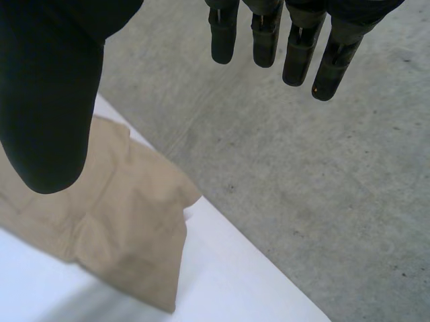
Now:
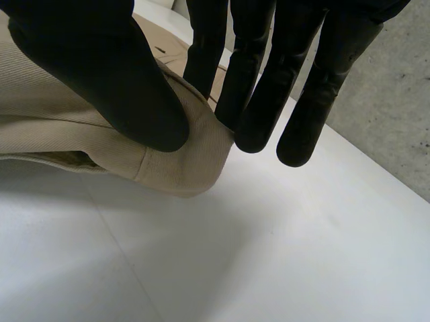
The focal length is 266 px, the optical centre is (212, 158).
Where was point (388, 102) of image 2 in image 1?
[211, 156]
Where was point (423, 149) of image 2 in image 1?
[230, 190]
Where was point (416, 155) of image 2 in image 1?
[226, 193]
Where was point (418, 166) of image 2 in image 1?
[227, 200]
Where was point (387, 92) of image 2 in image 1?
[210, 149]
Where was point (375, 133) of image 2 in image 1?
[204, 177]
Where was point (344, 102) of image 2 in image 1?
[185, 153]
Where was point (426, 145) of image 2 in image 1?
[232, 187]
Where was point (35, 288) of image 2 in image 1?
out of view
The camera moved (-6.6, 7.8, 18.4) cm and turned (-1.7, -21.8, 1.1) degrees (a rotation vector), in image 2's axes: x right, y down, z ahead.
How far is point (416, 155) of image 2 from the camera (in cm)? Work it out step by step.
In image 1: (226, 193)
Lens distortion: small
Corrected for the turn = (226, 193) rotated by (1.7, 21.8, -1.1) degrees = (335, 187)
Parallax in x = 335 − 416 = -81 px
Pixels from centre = 335 − 212 = 123 px
Depth = (focal length × move right − pixels from centre × move ahead) ÷ parallax = (266 × (-6.6) − 123 × 18.4) ÷ (-81) = (-1755.6 − 2263.2) ÷ (-81) = -4018.8 ÷ (-81) = 49.6 cm
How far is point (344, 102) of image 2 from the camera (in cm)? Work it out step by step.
In image 1: (185, 153)
Lens distortion: small
Corrected for the turn = (185, 153) rotated by (1.7, 21.8, -1.1) degrees = (288, 144)
Parallax in x = 288 − 344 = -56 px
Pixels from centre = 288 − 212 = 76 px
Depth = (focal length × move right − pixels from centre × move ahead) ÷ parallax = (266 × (-6.6) − 76 × 18.4) ÷ (-56) = (-1755.6 − 1398.4) ÷ (-56) = -3154 ÷ (-56) = 56.3 cm
